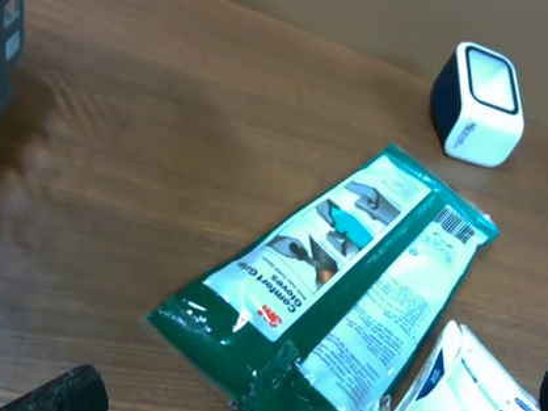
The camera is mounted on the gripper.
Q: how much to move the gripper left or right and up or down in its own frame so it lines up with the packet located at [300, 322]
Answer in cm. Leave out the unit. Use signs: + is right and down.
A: -1.5, 9.6
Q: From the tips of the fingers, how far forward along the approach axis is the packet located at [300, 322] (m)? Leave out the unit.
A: 0.150
